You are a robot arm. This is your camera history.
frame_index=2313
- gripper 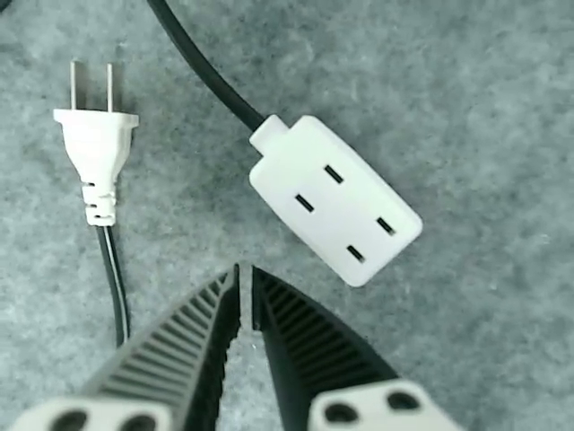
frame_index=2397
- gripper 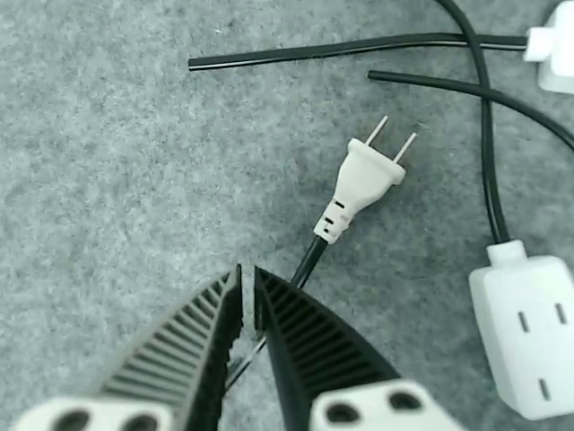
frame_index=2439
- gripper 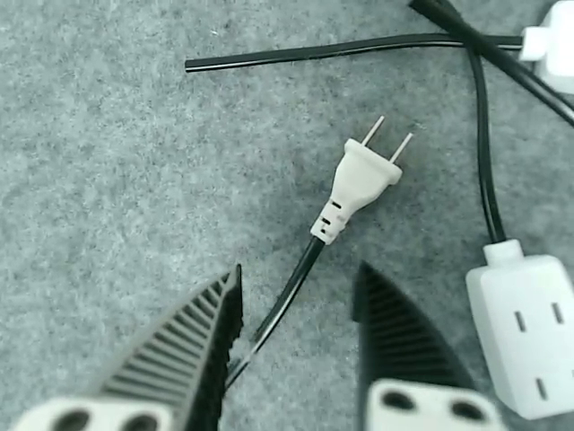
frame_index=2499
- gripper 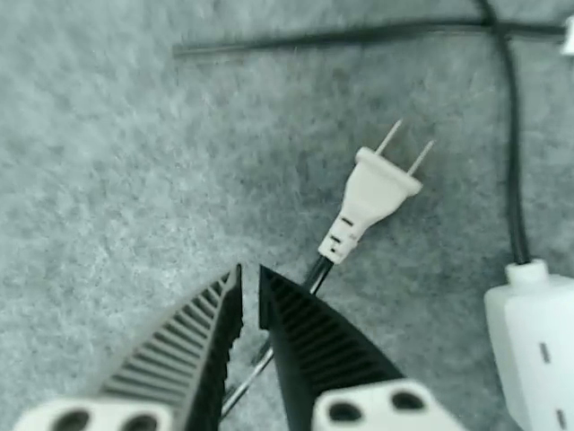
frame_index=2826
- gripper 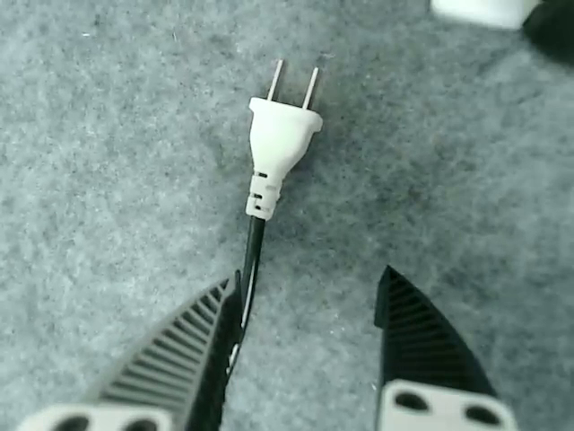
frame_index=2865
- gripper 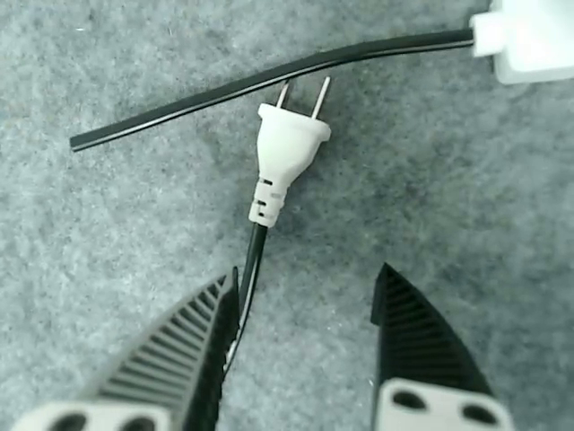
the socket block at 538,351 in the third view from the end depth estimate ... 12.6 centimetres.
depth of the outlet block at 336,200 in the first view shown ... 11.9 centimetres.
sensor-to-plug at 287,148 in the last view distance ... 13.1 centimetres.
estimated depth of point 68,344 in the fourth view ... 16.2 centimetres.
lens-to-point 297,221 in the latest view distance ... 14.4 centimetres.
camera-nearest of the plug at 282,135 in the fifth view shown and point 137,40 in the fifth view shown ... The plug at 282,135 in the fifth view shown.
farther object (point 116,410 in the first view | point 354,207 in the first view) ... Point 354,207 in the first view.
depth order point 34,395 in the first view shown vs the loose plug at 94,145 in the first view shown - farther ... Point 34,395 in the first view shown.
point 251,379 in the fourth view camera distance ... 15.5 centimetres.
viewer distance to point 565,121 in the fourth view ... 14.1 centimetres.
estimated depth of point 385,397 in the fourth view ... 7.5 centimetres.
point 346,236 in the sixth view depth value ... 14.1 centimetres.
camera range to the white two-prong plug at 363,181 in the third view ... 15.2 centimetres.
